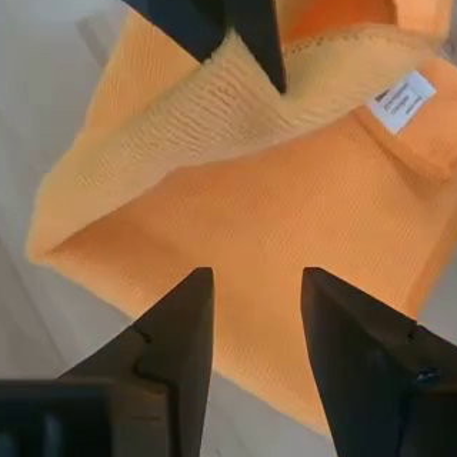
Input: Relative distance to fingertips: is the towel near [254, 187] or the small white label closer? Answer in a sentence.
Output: In the comparison of the towel and the small white label, the gripper's nearest is the towel.
